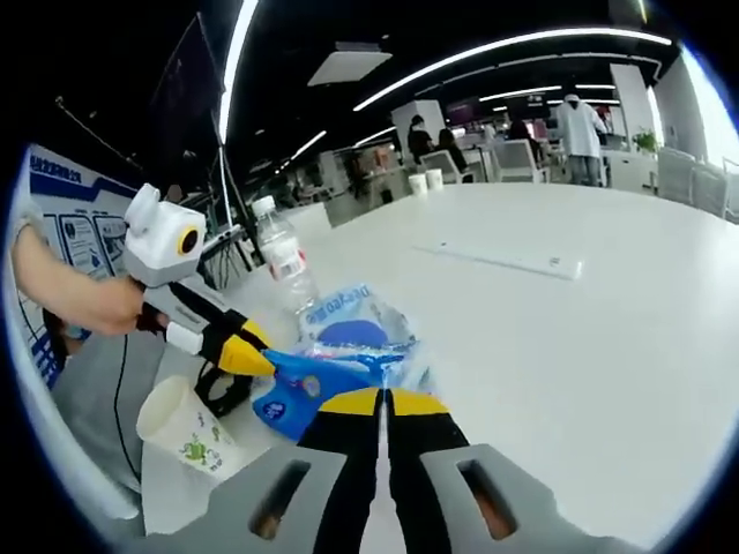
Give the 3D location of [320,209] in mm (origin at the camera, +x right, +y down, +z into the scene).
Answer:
(-547, -647, 2082)

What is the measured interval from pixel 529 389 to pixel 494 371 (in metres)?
0.035

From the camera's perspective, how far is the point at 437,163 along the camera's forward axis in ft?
8.469

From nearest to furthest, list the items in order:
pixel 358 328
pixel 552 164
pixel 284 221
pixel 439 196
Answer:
pixel 358 328 < pixel 284 221 < pixel 439 196 < pixel 552 164

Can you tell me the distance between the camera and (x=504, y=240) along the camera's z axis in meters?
0.371

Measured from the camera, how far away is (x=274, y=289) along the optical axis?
0.487 m

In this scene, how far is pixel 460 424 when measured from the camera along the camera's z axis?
0.471 ft

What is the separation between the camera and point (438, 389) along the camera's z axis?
177 millimetres

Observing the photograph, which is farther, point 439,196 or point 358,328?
point 439,196

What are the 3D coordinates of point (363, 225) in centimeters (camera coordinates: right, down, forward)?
(-5.6, -17.2, 73.7)

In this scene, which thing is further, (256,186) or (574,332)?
(256,186)

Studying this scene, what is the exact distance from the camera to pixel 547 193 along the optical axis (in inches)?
21.66

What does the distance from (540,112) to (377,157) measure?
3.767m

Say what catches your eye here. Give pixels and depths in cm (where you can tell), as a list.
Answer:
- black clip [225, 389]
- paper cup [186, 427]
- packet [303, 388]: 17.3 cm
- bottle [281, 264]: 31.1 cm
- flat bag [348, 328]: 26.4 cm

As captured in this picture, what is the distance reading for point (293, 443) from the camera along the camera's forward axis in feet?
0.521

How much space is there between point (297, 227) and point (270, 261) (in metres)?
1.849

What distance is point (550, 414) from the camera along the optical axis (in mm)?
120

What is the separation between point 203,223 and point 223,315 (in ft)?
0.287
